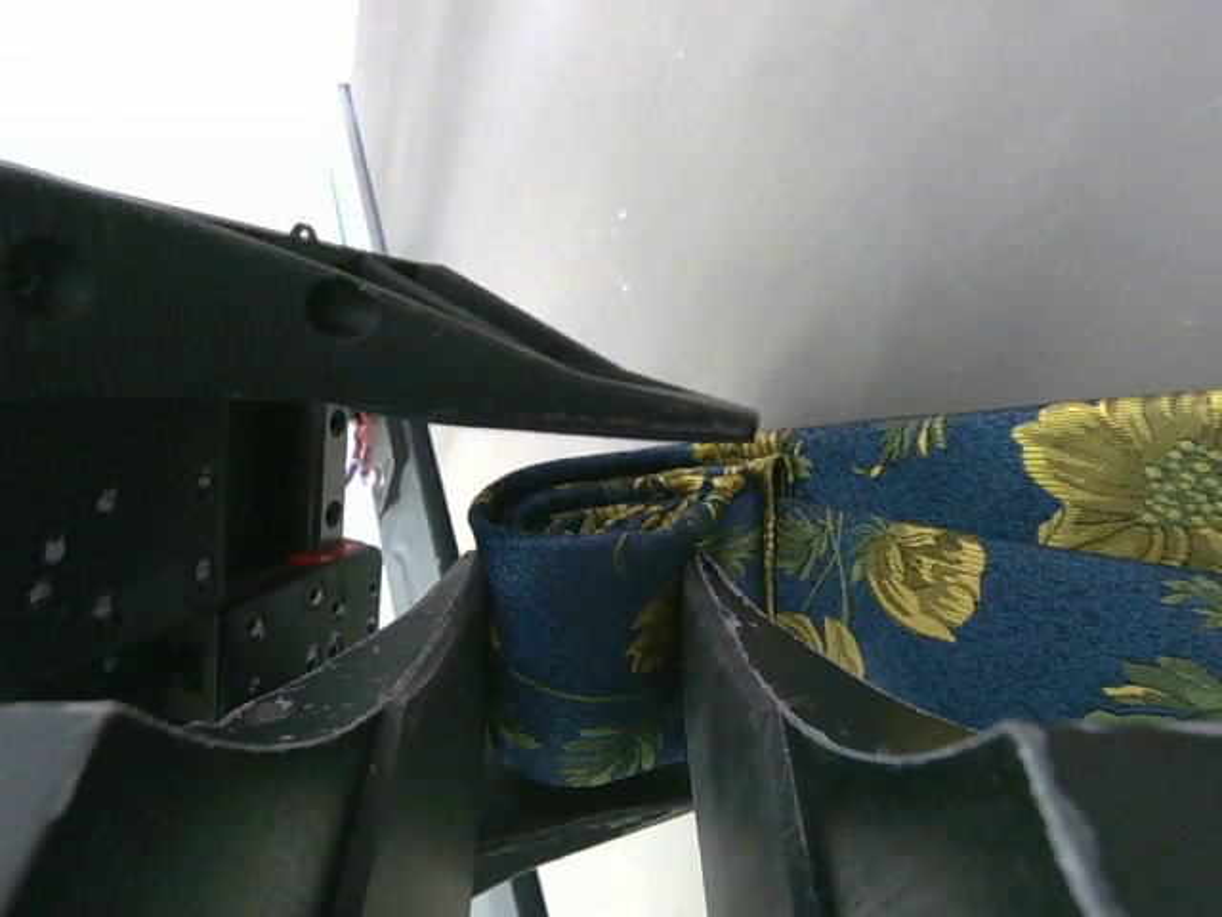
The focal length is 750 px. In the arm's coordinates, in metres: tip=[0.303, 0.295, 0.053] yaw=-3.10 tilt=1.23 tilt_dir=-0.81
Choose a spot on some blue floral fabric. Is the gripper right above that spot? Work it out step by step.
Blue floral fabric: at (999, 564)
Going straight down, the gripper lands at: (592, 566)
Offset right in the picture ≈ 0.064 m
Offset up in the picture ≈ 0.009 m
Picture right, in the arm's axes = (cos(yaw), sin(yaw)) = (cos(-3.10), sin(-3.10)) = (-0.999, -0.042)
Picture up, in the arm's axes = (-sin(yaw), cos(yaw)) = (0.042, -0.999)
Move = offset right × picture right + offset up × picture up = 0.064 × (-0.999, -0.042) + 0.009 × (0.042, -0.999) = (-0.064, -0.012) m
New position = tip + move = (0.303, 0.295) + (-0.064, -0.012) = (0.239, 0.283) m
Distance to move = √((-0.064)² + (-0.012)²) = 0.065 m
Lined up (within 0.02 m)? 0.065 ≥ 0.02, so no
